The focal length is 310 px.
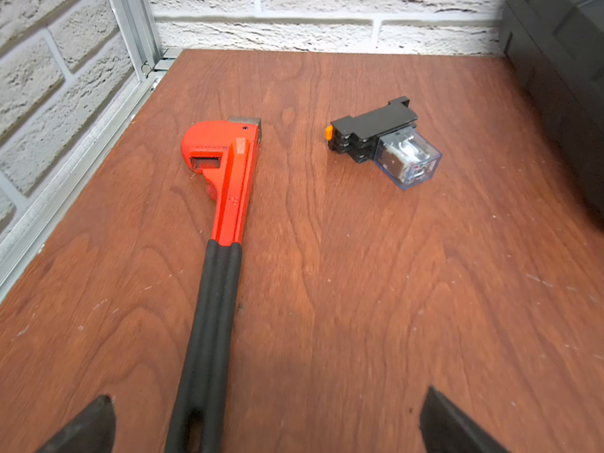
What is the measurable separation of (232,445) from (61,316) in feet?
0.45

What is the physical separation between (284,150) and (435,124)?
13.8 cm

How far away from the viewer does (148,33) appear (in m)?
0.37

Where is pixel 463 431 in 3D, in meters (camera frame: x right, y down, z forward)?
(0.038, 0.046, 0.079)

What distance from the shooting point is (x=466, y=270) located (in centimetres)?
20.3

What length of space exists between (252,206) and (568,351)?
19.7 cm

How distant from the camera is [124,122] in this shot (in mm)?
325

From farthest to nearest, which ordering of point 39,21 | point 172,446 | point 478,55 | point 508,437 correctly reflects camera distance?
point 478,55, point 39,21, point 508,437, point 172,446

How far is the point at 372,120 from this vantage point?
0.820 ft

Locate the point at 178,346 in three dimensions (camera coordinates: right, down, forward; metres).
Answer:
(-0.072, 0.064, 0.172)

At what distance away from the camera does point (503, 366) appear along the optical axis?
16.9 centimetres

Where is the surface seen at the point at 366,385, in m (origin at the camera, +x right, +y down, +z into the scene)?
(0.031, 0.075, 0.162)

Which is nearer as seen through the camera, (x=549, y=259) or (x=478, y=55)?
(x=549, y=259)

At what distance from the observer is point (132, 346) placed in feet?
0.56

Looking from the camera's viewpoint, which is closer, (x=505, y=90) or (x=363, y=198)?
(x=363, y=198)

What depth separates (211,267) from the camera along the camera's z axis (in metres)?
0.18

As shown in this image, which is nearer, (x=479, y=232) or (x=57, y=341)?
(x=57, y=341)

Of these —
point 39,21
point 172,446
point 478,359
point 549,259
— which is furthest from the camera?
point 39,21

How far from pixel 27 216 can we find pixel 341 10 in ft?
1.25

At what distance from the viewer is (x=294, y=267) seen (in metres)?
0.20

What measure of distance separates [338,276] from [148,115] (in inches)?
10.57

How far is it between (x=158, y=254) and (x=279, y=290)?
92mm

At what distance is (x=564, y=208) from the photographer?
233 millimetres
